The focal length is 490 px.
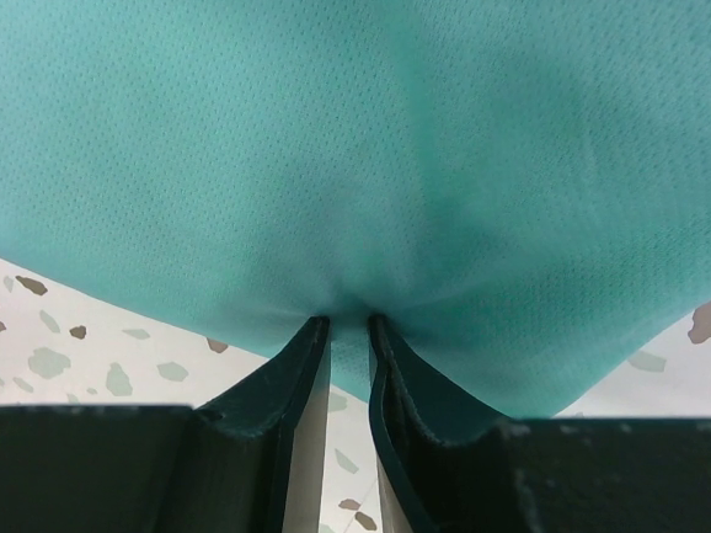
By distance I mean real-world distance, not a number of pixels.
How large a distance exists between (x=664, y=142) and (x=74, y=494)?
0.372 ft

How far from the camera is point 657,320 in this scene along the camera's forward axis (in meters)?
0.124

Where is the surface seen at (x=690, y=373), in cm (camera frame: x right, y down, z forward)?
(9.5, 3.0, 13.6)

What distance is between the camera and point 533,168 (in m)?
0.107

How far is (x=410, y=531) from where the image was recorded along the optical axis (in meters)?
0.063

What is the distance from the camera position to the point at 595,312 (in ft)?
0.408

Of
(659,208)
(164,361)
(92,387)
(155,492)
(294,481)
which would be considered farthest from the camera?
(92,387)

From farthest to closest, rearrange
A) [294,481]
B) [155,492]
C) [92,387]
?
[92,387] > [294,481] > [155,492]

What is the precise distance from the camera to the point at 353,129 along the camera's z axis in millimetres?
111

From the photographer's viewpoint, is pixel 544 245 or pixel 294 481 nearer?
pixel 294 481

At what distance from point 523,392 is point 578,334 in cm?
2.8

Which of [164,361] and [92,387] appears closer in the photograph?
[164,361]

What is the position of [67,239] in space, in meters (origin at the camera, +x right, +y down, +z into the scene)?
(-0.086, -0.008, 0.142)

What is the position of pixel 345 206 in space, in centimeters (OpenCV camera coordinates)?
(-0.3, -1.5, 12.2)

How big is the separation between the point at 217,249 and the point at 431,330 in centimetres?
6.6

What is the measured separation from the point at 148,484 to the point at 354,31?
9.3 cm

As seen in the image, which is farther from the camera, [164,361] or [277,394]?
[164,361]

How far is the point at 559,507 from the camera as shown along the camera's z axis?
3.0 centimetres

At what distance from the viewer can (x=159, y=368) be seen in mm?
195

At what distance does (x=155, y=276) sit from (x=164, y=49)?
0.066m

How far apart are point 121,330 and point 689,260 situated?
0.188m

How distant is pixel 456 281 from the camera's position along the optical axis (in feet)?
0.424

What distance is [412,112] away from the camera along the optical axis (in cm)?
10.6
